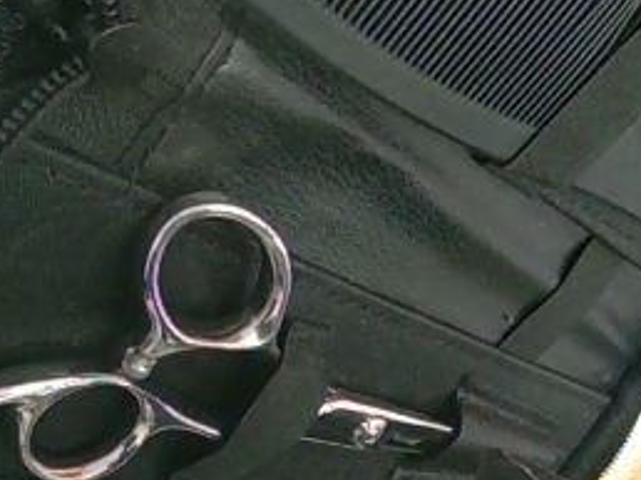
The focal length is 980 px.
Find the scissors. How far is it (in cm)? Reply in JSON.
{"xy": [356, 421], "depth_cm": 20.1}
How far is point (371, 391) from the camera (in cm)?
20.4
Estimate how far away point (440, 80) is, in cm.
15.5
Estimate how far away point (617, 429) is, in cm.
26.8
